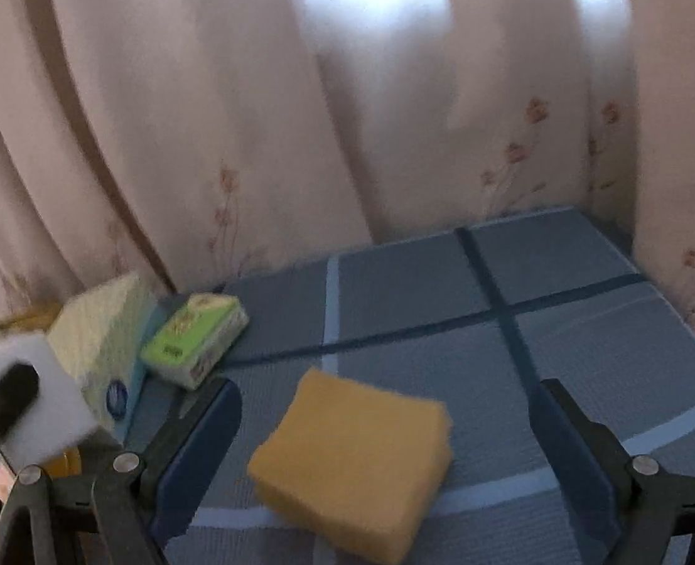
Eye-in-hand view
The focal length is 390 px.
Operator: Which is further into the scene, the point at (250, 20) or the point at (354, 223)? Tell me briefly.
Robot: Looks like the point at (354, 223).
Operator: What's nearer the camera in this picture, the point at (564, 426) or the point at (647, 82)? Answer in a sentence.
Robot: The point at (564, 426) sits closer.
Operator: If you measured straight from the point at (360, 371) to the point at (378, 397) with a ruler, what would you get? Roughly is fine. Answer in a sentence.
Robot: The distance is about 7 centimetres.
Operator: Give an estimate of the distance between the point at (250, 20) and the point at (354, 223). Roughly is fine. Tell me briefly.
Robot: 17 centimetres
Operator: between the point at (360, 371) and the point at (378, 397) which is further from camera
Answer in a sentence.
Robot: That's the point at (360, 371).
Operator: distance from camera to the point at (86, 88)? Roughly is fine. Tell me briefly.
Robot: 22 centimetres from the camera.
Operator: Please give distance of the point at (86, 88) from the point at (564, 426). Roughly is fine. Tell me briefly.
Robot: Looks like 35 centimetres.
